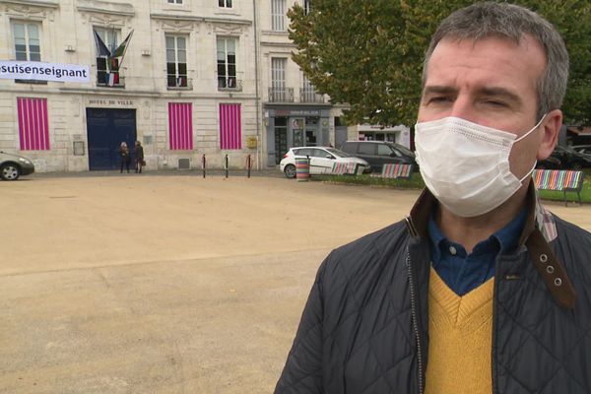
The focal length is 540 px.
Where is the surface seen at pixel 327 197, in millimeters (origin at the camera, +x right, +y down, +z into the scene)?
(921, 14, 15445)

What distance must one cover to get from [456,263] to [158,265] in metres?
5.80

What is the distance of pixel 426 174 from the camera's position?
1681 millimetres

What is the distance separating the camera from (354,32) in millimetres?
18156

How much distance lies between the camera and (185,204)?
1364 centimetres

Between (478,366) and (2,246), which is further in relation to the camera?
(2,246)

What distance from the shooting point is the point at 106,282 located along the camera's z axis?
240 inches

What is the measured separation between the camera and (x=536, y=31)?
5.03 ft

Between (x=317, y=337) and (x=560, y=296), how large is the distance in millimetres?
728

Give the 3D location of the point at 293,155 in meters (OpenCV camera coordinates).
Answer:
(-0.11, -1.95, 25.03)

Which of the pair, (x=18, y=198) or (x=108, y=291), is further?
(x=18, y=198)

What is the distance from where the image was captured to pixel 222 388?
353cm

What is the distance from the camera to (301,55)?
1973 cm

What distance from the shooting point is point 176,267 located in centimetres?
679

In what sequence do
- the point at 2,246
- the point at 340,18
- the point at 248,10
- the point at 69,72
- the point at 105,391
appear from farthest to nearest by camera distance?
the point at 248,10 > the point at 69,72 > the point at 340,18 > the point at 2,246 > the point at 105,391

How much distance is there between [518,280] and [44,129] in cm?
3109

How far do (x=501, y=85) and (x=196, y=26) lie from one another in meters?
33.1

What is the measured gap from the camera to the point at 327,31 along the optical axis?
60.7 ft

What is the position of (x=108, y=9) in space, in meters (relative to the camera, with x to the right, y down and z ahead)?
(-10.43, -10.48, 29.97)

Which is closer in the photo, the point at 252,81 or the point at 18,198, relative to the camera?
the point at 18,198

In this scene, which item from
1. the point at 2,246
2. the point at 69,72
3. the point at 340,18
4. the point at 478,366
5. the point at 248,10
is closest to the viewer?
the point at 478,366

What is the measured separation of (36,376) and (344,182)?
17202 mm

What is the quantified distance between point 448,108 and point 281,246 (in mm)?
6587
